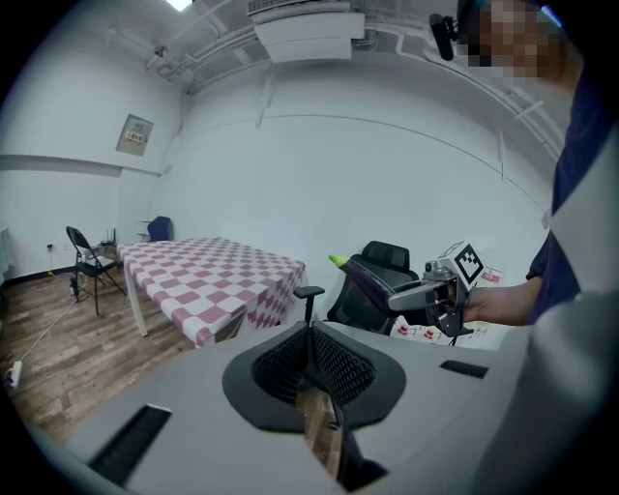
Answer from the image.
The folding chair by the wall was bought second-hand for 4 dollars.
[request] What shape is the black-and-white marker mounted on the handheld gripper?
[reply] The marker is square.
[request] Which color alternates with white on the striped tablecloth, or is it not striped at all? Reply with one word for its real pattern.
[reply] Checkered
[request] Taking the eggplant at [372, 283] as the closer one, how much farther is the table at [209, 275]? In centimeters, please. Round it. Answer in JSON.
[reply] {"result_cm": 41}
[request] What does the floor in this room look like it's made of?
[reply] The floor looks like it's made of wood planks.
[request] Which object, the surface at [260, 146] or the surface at [218, 252], has more distance to the camera? Answer in JSON.
[reply] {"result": "surface at [260, 146]"}
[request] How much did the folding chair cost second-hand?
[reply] 4 dollars
